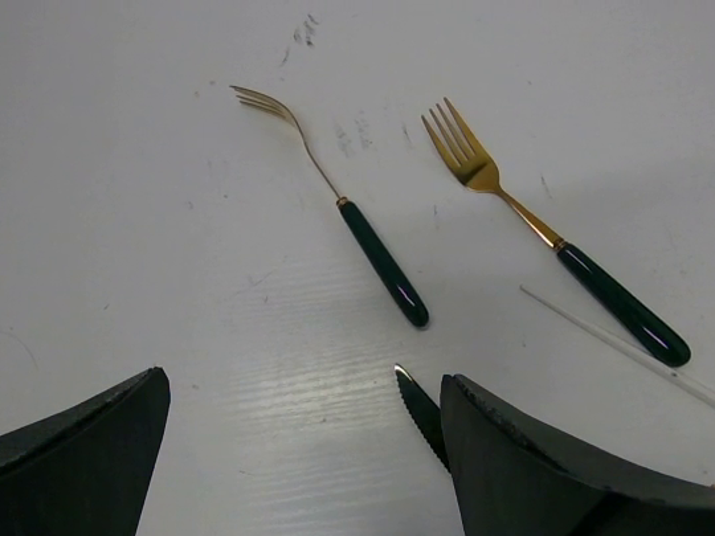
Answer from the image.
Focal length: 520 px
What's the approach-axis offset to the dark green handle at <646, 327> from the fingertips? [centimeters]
approx. 9cm
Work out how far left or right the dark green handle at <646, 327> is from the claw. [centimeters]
right 17cm
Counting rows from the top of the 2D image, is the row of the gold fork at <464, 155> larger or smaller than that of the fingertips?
smaller
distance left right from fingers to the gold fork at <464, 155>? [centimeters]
right 9cm
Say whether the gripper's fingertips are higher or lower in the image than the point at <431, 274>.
lower
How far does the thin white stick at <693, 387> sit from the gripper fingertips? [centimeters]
approx. 22cm
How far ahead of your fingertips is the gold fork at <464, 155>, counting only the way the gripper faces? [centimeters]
approx. 19cm
